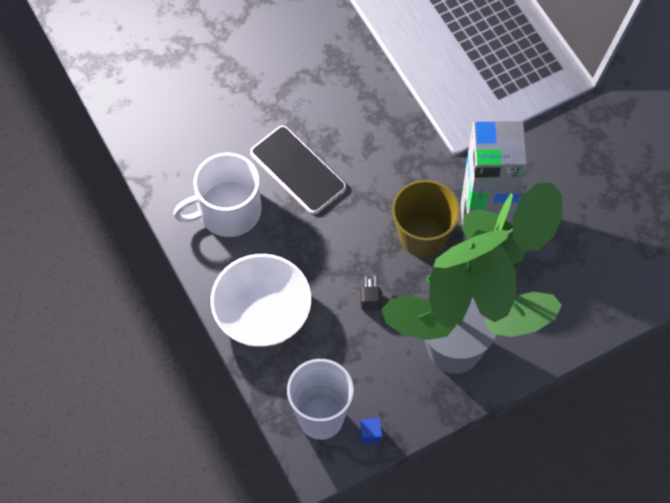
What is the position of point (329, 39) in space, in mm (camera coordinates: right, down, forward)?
(-8, -317, 2341)

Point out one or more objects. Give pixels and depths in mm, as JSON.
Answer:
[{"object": "block", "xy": [370, 431], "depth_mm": 2045}, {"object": "bowl", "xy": [260, 300], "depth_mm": 2151}]

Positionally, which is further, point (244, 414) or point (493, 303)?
point (244, 414)

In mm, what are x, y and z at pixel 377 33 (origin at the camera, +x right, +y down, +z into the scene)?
(63, -326, 2332)

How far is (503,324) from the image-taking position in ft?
6.003

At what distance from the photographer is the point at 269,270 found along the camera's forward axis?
215.6 centimetres

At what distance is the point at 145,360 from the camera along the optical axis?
2.856 meters

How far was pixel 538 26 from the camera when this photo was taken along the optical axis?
2.337 meters

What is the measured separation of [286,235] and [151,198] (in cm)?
20.3

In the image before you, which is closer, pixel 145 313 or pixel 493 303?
pixel 493 303

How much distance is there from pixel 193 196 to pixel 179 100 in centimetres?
21.3

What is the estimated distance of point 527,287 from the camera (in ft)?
7.094

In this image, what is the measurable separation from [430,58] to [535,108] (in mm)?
174

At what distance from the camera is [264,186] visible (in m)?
2.233

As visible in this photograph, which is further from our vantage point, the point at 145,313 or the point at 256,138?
the point at 145,313

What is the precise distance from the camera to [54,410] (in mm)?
2815

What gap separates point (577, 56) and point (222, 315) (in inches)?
25.87

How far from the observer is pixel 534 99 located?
7.484 feet
